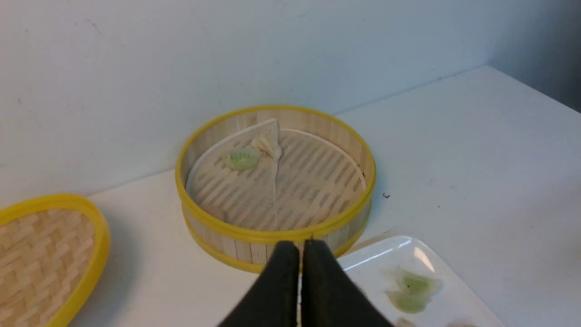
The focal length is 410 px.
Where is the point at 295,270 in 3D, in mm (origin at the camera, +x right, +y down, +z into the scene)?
(1, 24, 97)

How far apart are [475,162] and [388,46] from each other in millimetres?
231

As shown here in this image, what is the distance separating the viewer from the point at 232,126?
59.5cm

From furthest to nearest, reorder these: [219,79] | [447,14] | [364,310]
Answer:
[447,14] > [219,79] > [364,310]

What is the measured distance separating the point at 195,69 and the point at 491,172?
45.2cm

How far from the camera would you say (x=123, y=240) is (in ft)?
1.644

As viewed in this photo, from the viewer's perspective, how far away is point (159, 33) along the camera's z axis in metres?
0.483

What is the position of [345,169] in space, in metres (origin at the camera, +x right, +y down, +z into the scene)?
(0.073, 0.001, 0.563)

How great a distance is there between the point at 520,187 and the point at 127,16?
56.3cm

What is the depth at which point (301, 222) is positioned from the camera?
492 millimetres

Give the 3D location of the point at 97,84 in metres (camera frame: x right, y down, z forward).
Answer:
(-0.230, -0.100, 0.487)

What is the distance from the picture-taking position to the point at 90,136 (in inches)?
20.61

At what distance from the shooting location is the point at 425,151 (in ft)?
2.121

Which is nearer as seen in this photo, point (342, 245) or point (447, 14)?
point (342, 245)

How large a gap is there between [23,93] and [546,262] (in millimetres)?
634

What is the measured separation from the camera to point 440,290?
45.2 centimetres

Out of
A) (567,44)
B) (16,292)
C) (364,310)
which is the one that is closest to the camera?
(364,310)

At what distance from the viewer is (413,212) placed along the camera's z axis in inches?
21.63

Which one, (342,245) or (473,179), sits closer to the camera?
(342,245)

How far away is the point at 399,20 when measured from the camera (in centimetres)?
65.1

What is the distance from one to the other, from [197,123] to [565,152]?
22.70 inches

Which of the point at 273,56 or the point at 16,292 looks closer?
the point at 16,292

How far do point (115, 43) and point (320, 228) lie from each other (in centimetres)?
31.1
